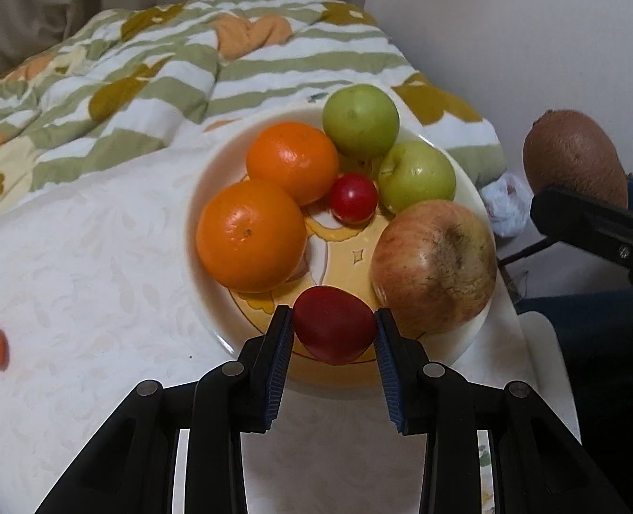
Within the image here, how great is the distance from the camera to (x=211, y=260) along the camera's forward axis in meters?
0.14

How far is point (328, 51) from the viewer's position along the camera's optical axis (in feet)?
1.89

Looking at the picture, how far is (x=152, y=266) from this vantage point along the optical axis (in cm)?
17.4

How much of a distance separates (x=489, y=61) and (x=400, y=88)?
1.206ft

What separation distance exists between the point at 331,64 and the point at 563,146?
0.64 m

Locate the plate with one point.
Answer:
(201, 190)

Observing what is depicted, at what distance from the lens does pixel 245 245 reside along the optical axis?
13.2 centimetres

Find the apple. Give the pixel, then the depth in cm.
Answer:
(433,266), 12.3 cm

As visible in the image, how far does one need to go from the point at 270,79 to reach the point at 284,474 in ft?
2.12

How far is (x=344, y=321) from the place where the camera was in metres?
0.10

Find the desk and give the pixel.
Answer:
(76, 259)

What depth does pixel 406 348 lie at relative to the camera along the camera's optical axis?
3.53 inches

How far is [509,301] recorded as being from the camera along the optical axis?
18.2cm

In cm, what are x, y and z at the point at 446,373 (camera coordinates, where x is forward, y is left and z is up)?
(7.4, -3.7, -3.4)

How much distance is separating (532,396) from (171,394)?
10.2cm

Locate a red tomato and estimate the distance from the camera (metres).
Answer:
(335, 330), 0.104 metres

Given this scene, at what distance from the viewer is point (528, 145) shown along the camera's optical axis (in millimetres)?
82

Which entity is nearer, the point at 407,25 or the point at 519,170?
the point at 519,170

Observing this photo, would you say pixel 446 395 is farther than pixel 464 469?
Yes

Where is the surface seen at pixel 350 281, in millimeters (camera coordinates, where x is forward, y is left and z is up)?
(182, -21, -15)

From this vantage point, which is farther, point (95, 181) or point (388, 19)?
point (388, 19)
